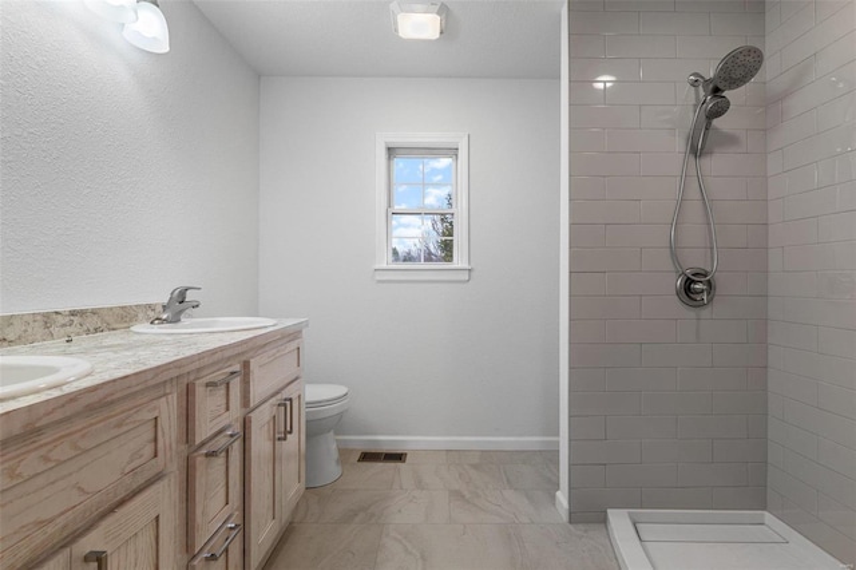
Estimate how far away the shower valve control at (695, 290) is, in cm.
203.1
